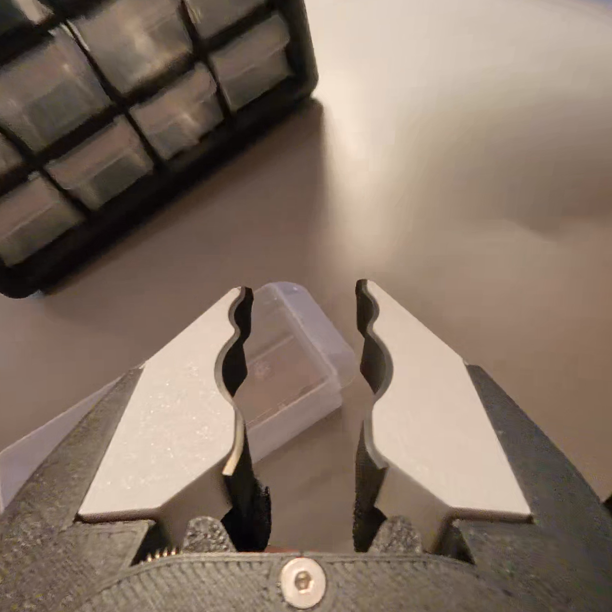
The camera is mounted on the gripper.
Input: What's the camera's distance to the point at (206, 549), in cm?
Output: That's 5.5 centimeters.
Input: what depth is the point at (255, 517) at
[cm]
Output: The depth is 15.3 centimeters.
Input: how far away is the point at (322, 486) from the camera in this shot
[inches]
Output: Its depth is about 6.3 inches.
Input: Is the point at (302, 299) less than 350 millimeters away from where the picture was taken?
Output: yes
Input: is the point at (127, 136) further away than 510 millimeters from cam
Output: no
